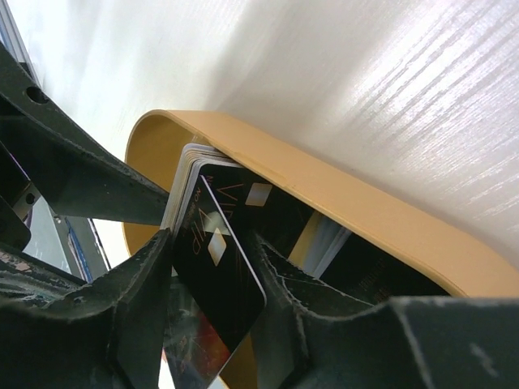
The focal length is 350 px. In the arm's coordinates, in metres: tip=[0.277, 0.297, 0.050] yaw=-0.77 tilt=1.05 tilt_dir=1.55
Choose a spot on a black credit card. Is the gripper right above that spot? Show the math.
Black credit card: pixel (212, 267)
Where the gripper would land: (206, 235)
Error right in the picture ≈ 0.027 m
Error up in the picture ≈ 0.000 m
Picture right, in the arm's axes = (cos(yaw), sin(yaw)) = (cos(-0.77), sin(-0.77)) = (0.718, -0.696)
Picture up, in the arm's axes = (-sin(yaw), cos(yaw)) = (0.696, 0.718)
Move = error right × picture right + error up × picture up = 0.027 × (0.718, -0.696) + 0.000 × (0.696, 0.718) = (0.019, -0.019) m
Goal = tip + move = (0.277, 0.297) + (0.019, -0.019) = (0.296, 0.278) m
Distance to move = √(0.019² + (-0.019)²) = 0.027 m
Lined up (within 0.02 m)? 0.027 ≥ 0.02, so no
